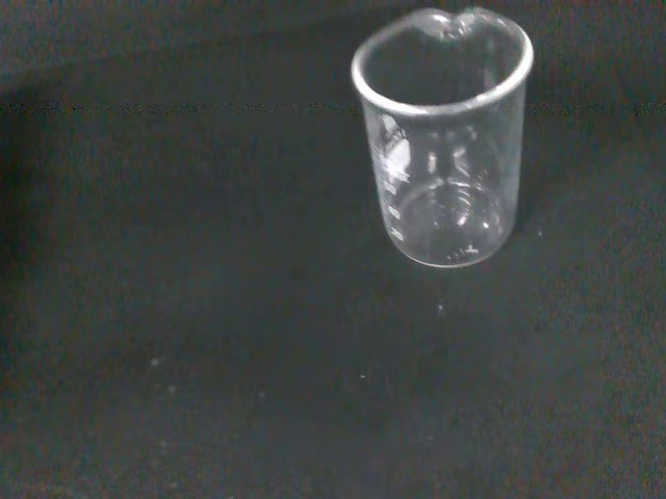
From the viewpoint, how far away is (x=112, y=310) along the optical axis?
0.259 m

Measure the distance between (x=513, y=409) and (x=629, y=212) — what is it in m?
0.094

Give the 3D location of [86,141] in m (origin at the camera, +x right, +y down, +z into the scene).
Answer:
(-0.130, -0.057, 0.336)

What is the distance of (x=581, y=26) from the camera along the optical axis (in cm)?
32.1

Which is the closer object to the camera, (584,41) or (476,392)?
(476,392)

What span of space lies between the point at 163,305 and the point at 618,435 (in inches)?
6.68

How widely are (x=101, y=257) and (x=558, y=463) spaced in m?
0.200

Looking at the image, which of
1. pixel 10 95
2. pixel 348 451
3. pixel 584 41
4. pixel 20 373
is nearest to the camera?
pixel 348 451

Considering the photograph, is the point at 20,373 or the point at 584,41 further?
the point at 584,41

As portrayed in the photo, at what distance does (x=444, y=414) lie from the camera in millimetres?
205

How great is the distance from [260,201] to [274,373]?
0.290ft

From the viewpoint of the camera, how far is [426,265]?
244 mm

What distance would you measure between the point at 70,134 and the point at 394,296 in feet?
0.689

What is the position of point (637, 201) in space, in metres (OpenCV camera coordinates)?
(0.116, -0.019, 0.246)

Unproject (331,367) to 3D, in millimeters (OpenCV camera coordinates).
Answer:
(-2, 41, 224)

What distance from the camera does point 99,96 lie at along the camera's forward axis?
1.182 ft

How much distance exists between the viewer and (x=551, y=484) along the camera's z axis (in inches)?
7.33

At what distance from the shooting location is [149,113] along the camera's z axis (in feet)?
1.119

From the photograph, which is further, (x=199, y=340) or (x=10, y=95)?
(x=10, y=95)

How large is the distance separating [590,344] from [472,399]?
0.143 feet

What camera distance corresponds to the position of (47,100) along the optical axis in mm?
367

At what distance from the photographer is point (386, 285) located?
242 mm

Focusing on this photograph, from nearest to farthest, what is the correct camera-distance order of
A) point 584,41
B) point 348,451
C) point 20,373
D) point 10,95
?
1. point 348,451
2. point 20,373
3. point 584,41
4. point 10,95
